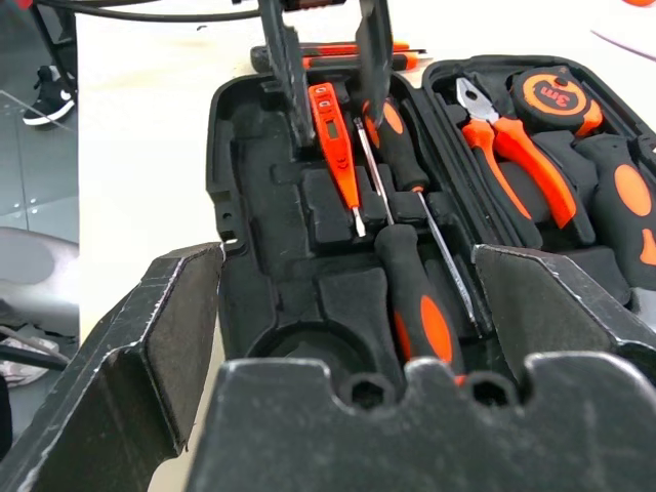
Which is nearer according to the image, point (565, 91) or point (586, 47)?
point (565, 91)

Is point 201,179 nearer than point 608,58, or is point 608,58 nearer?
point 201,179

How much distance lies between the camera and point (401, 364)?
0.597ft

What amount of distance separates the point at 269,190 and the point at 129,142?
11.0 centimetres

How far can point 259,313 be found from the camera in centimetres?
18.9

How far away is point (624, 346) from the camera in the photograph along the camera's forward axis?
5.7cm

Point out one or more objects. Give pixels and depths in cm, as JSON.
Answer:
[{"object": "tape measure", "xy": [554, 92], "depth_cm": 27.9}]

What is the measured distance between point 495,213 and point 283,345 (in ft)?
0.440

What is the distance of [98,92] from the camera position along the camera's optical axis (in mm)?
301

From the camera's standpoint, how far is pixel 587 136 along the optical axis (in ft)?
0.899

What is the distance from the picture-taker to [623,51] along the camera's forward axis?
0.368 m

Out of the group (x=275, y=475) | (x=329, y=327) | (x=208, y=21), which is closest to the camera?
(x=275, y=475)

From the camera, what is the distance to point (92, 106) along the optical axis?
292 mm

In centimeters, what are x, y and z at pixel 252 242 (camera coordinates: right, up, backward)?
(-3.6, 0.1, -21.0)

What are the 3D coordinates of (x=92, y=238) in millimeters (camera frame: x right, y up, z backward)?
(-133, 4, -231)

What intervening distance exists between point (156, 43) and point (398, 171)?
250 mm

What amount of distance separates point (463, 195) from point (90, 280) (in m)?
0.211

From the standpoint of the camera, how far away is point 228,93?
0.264m
